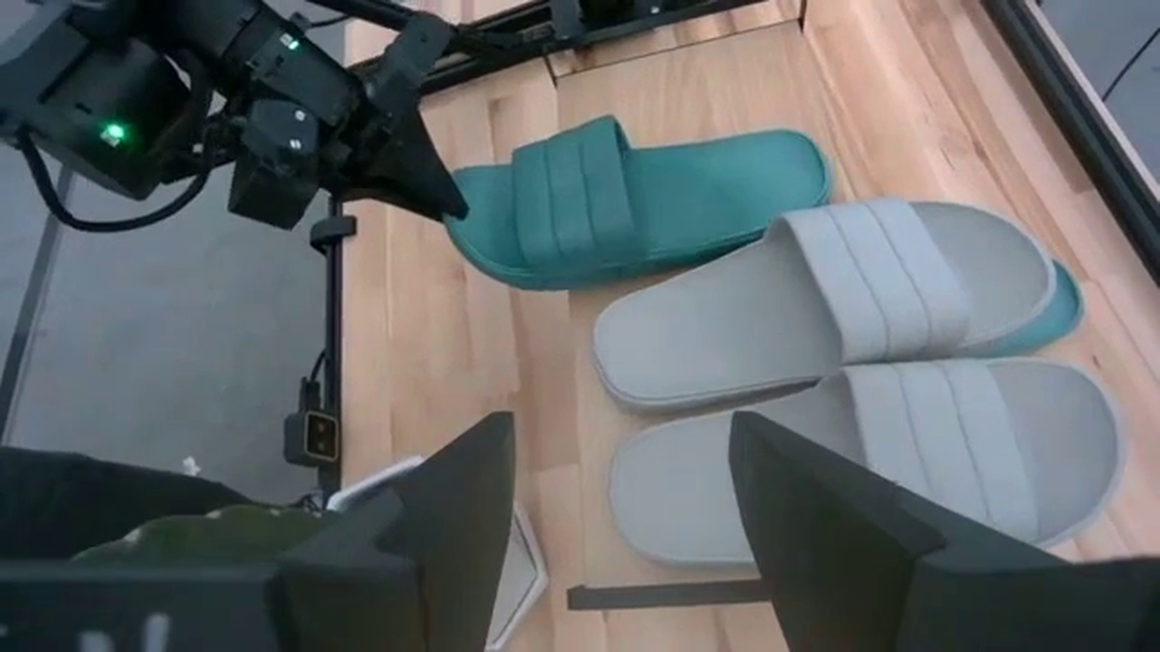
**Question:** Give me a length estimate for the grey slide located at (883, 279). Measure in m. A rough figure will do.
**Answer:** I'd say 0.26 meters.

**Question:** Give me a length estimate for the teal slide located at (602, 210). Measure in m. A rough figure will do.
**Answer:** I'd say 0.25 meters.

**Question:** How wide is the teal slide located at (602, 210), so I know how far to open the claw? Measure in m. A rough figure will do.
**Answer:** 0.10 meters

